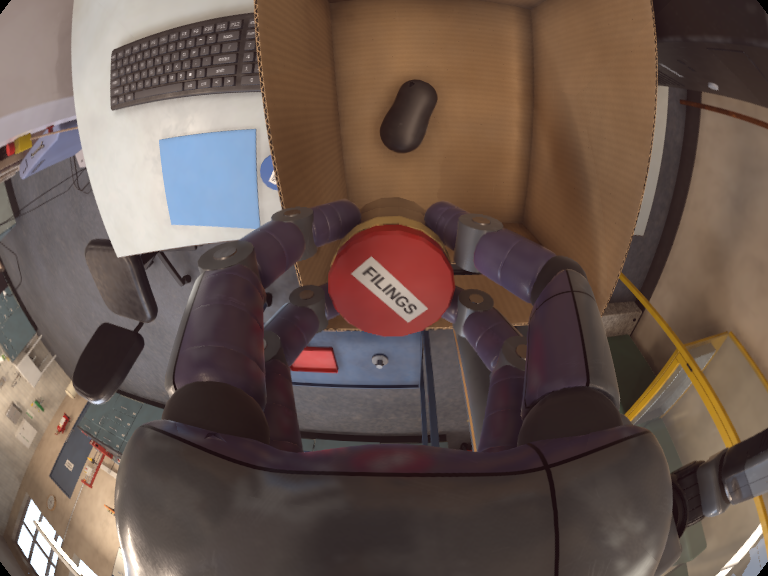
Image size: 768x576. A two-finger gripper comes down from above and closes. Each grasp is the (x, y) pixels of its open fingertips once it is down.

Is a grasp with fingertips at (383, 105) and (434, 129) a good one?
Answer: Yes

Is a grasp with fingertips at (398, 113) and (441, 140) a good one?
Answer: No

